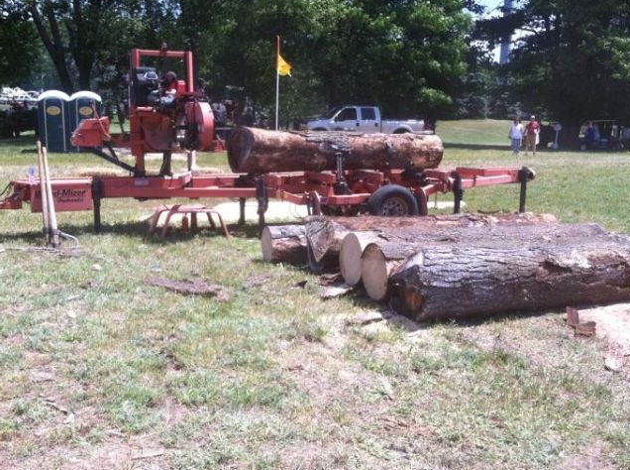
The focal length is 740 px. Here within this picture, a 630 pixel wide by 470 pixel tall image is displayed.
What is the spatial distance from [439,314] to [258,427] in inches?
85.4

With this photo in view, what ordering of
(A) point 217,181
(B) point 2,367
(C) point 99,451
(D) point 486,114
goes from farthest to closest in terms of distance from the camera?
(D) point 486,114, (A) point 217,181, (B) point 2,367, (C) point 99,451

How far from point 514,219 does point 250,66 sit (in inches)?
1045

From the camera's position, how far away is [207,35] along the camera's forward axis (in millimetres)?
31950

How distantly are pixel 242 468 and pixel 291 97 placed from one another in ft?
107

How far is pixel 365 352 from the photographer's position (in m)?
5.15

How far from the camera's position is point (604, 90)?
39601 mm

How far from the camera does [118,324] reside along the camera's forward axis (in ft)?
18.4

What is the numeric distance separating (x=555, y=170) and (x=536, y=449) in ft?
59.7

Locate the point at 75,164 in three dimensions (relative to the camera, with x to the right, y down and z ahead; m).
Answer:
(-6.72, -1.99, 20.92)

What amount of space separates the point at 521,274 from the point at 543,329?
1.58 ft

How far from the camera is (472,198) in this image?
46.7ft

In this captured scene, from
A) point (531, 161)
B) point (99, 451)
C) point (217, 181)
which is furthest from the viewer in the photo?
point (531, 161)

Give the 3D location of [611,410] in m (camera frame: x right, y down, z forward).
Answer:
(1.73, 1.02, 4.26)

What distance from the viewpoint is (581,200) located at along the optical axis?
44.6ft

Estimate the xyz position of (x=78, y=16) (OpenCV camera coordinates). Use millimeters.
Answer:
(-9914, -9164, 31378)

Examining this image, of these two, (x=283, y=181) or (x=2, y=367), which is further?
(x=283, y=181)

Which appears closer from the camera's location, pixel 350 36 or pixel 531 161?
pixel 531 161

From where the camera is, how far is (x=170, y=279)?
23.0ft

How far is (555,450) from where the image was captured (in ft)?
12.4

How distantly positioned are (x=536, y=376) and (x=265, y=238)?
12.6 ft

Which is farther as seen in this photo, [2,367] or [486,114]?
[486,114]

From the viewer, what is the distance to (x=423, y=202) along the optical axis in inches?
399
